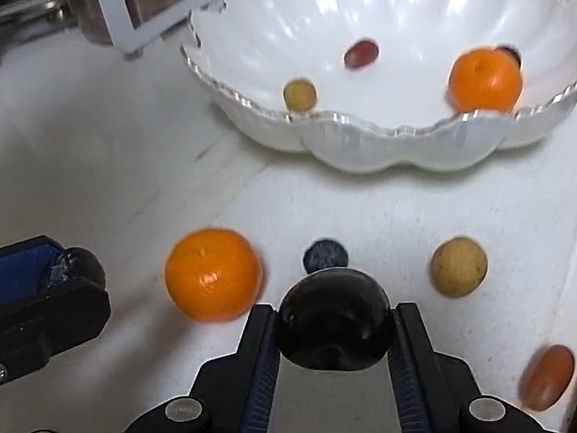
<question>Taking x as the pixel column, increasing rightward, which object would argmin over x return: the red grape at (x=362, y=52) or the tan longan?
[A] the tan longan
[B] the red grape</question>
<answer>[B]</answer>
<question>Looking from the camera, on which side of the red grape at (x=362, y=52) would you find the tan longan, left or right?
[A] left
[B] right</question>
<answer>[B]</answer>
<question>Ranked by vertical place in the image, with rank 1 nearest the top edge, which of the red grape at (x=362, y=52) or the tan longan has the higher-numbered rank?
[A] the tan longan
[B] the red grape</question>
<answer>[A]</answer>
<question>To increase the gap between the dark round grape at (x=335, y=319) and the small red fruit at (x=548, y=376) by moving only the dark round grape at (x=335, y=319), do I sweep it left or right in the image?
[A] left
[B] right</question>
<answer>[A]</answer>
